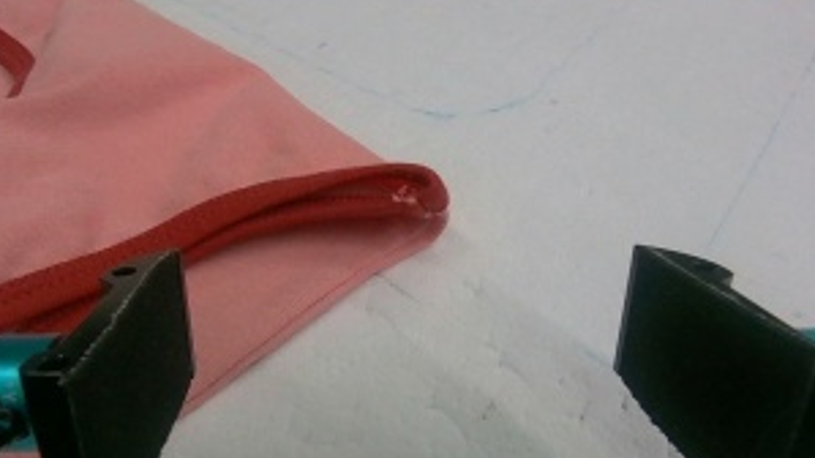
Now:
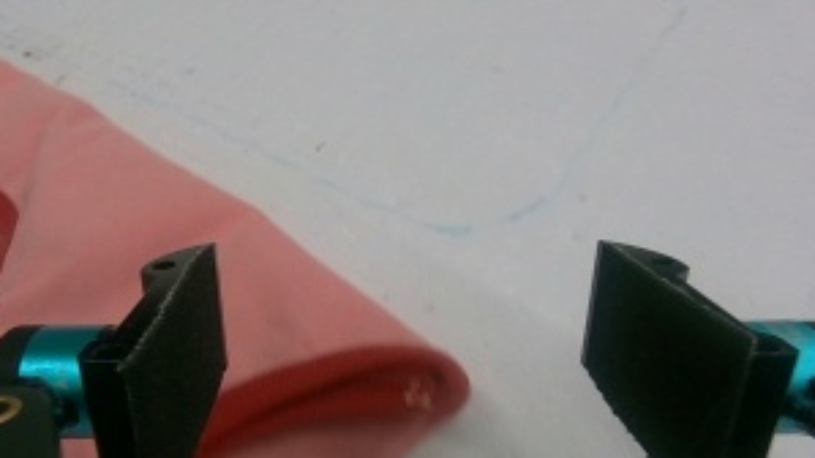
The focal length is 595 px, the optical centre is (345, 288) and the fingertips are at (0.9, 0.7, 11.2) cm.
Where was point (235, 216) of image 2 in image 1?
[244, 72]
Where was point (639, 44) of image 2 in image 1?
[612, 1]
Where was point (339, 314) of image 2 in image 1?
[335, 153]
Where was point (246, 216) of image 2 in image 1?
[253, 74]
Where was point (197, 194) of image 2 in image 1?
[209, 51]
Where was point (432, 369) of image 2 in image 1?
[419, 180]
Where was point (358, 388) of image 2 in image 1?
[348, 203]
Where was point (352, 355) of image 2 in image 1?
[349, 171]
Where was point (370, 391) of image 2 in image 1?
[358, 207]
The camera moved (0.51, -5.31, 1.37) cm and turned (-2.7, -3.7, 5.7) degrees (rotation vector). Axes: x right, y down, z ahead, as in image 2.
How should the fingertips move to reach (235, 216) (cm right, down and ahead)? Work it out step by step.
In image 1: (244, 72)
Lens distortion: small
Without the rotation = (244, 72) rotated by (2.7, 3.7, -5.7) degrees = (259, 51)
Parallax in y = 51 - 216 = -165 px
Pixels from centre = 51 - 288 = -237 px
Depth = (focal length * move down - pixels from centre * move ahead) / parallax = (595 * (-5.31) - (-237) * 1.37) / (-165) = (-3159.45 - (-324.69)) / (-165) = -2834.76 / (-165) = 17.2 cm
Right of the camera = (x - centre x) * depth / focal length = (235 - 345) * 17.2 / 595 = -3.2 cm
Down from the camera = (y - centre y) * depth / focal length = (216 - 288) * 17.2 / 595 = -2.1 cm
From the fingertips = (right, down, depth) - fingertips = (-3.2, -2.1, 17.2) - (0.9, 0.7, 11.2) = (-4.1, -2.8, 6.0) cm
Between the fingers? no
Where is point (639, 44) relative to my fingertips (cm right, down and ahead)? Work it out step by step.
In image 1: (612, 1)
Lens distortion: small
Without the rotation = (612, 1) rotated by (2.7, 3.7, -5.7) degrees = (634, -73)
Parallax in y = -73 - 44 = -117 px
Pixels from centre = -73 - 288 = -361 px
Depth = (focal length * move down - pixels from centre * move ahead) / parallax = (595 * (-5.31) - (-361) * 1.37) / (-117) = (-3159.45 - (-494.57)) / (-117) = -2664.88 / (-117) = 22.8 cm
Right of the camera = (x - centre x) * depth / focal length = (639 - 345) * 22.8 / 595 = 11.3 cm
Down from the camera = (y - centre y) * depth / focal length = (44 - 288) * 22.8 / 595 = -9.3 cm
From the fingertips = (right, down, depth) - fingertips = (11.3, -9.3, 22.8) - (0.9, 0.7, 11.2) = (10.4, -10.0, 11.6) cm
Between the fingers? no
